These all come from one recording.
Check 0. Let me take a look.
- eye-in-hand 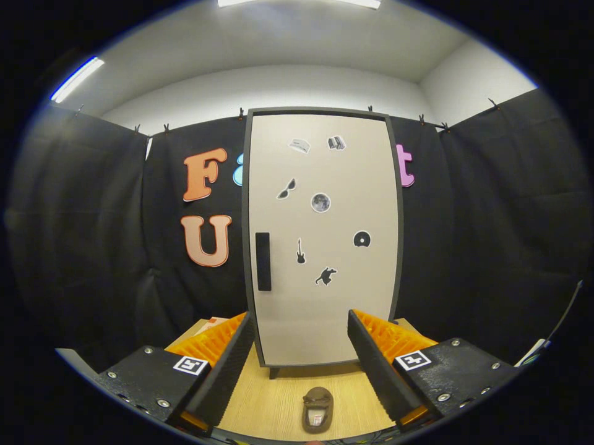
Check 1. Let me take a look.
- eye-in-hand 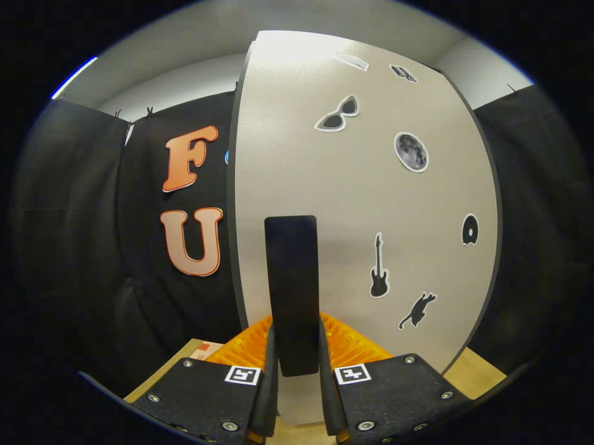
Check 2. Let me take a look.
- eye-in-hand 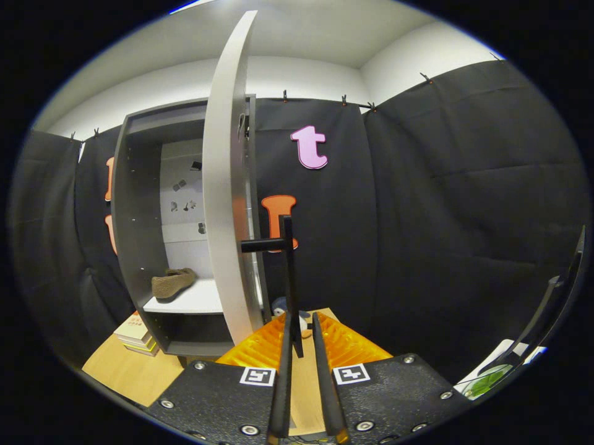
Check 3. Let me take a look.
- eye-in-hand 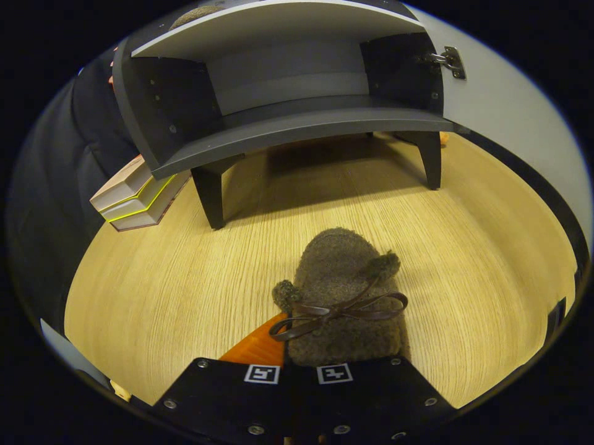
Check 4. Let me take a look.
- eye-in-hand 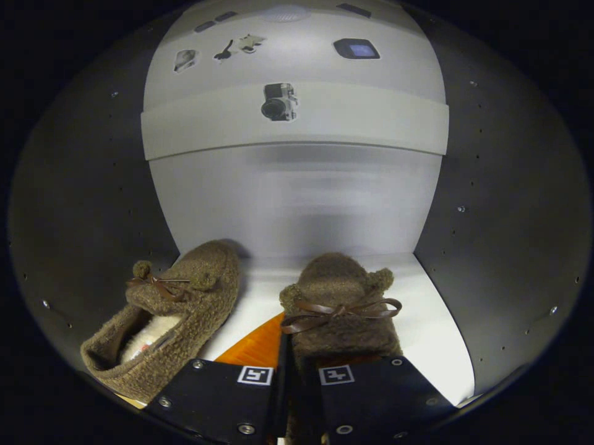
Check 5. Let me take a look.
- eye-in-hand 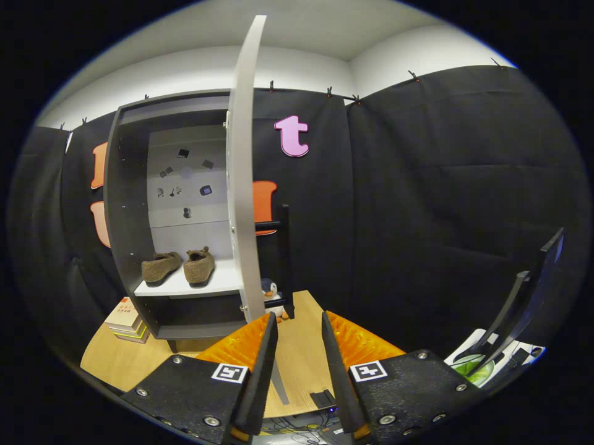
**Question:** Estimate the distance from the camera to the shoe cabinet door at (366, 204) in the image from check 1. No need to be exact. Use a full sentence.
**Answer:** The distance between the lens and the shoe cabinet door at (366, 204) in the image from check 1 is 17cm.

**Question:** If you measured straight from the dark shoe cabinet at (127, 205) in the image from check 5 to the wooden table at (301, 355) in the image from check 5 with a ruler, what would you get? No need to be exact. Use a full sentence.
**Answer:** Measured in 3D, the distance from the dark shoe cabinet at (127, 205) in the image from check 5 to the wooden table at (301, 355) in the image from check 5 is 76cm.

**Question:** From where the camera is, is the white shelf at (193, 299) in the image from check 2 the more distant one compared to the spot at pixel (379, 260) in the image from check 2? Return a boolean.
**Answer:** False

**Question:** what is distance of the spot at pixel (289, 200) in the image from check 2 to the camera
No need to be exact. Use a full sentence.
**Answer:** The spot at pixel (289, 200) in the image from check 2 sits 98cm from the camera.

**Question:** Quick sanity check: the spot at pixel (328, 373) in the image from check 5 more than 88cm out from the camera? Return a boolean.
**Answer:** False

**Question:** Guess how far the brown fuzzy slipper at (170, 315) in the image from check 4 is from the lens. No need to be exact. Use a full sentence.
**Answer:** The camera is separated from the brown fuzzy slipper at (170, 315) in the image from check 4 by 10cm.

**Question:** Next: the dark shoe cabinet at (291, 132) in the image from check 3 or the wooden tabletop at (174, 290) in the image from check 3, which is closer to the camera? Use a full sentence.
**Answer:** In the comparison between the dark shoe cabinet at (291, 132) in the image from check 3 and the wooden tabletop at (174, 290) in the image from check 3, the closer to the camera is the dark shoe cabinet.

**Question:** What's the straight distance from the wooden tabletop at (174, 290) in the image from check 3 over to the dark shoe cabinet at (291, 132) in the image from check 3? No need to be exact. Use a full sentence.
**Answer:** Between the wooden tabletop at (174, 290) in the image from check 3 and the dark shoe cabinet at (291, 132) in the image from check 3, the distance is 22cm.

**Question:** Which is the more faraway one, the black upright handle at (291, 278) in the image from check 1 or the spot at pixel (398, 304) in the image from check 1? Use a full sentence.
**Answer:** When the black upright handle at (291, 278) in the image from check 1 and the spot at pixel (398, 304) in the image from check 1 are compared by camera distance, the farther is the spot at pixel (398, 304) in the image from check 1.

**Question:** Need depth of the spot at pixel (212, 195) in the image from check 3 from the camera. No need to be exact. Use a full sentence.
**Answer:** The distance between the lens and the spot at pixel (212, 195) in the image from check 3 is 23cm.

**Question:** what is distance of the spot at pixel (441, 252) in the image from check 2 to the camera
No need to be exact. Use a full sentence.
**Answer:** The scene depth at the spot at pixel (441, 252) in the image from check 2 is 74cm.

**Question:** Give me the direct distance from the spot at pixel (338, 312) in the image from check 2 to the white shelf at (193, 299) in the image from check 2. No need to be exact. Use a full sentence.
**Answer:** Between the spot at pixel (338, 312) in the image from check 2 and the white shelf at (193, 299) in the image from check 2, the distance is 86cm.

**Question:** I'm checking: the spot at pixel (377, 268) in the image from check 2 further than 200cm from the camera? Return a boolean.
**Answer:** False

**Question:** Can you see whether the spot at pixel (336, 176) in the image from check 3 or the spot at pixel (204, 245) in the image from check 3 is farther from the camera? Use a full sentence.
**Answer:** When the spot at pixel (336, 176) in the image from check 3 and the spot at pixel (204, 245) in the image from check 3 are compared by camera distance, the farther is the spot at pixel (336, 176) in the image from check 3.

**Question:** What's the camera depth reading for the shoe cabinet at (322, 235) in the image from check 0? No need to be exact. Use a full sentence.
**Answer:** The depth of the shoe cabinet at (322, 235) in the image from check 0 is 42cm.

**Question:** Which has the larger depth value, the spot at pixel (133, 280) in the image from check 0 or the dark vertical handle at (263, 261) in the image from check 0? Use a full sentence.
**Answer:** Between the spot at pixel (133, 280) in the image from check 0 and the dark vertical handle at (263, 261) in the image from check 0, the more distant from the lens is the spot at pixel (133, 280) in the image from check 0.

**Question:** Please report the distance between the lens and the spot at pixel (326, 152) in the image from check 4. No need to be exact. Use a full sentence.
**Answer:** The distance between the lens and the spot at pixel (326, 152) in the image from check 4 is 18cm.

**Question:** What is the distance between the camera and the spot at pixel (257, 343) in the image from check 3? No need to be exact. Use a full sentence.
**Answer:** The distance from the camera to the spot at pixel (257, 343) in the image from check 3 is 9cm.

